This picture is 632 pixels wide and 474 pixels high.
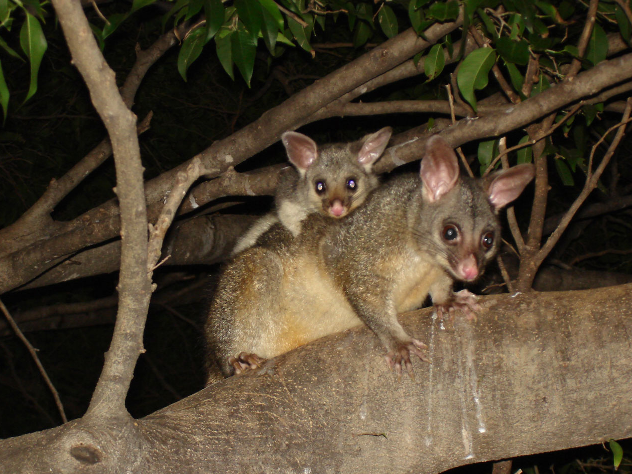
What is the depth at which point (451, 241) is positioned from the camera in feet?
9.76

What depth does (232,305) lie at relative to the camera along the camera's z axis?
323 cm

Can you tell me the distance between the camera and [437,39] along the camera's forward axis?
3.01m

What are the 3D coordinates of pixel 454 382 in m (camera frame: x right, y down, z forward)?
(0.52, 0.55, 2.29)

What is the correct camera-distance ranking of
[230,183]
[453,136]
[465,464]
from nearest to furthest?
[465,464] → [453,136] → [230,183]

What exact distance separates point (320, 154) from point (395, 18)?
1513mm

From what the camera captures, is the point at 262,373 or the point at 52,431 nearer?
the point at 52,431

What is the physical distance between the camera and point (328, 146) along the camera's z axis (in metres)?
4.91

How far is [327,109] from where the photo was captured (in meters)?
3.68

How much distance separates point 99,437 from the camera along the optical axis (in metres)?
1.84

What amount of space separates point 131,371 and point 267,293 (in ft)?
4.49

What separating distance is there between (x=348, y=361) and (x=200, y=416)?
616 mm

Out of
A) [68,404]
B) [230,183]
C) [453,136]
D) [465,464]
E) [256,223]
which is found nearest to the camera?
[465,464]

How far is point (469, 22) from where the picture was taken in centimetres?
246

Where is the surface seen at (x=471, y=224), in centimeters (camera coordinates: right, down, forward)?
(77, -6, 302)

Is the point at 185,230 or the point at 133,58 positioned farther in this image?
the point at 133,58

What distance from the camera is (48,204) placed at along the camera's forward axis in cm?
396

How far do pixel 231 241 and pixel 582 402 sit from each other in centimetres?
322

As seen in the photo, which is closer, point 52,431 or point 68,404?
point 52,431

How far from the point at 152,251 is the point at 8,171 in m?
4.59

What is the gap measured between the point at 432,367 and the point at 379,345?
0.25 m

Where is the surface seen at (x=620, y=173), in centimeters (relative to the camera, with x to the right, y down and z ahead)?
(315, -65, 626)

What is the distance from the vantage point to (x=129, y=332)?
6.04ft
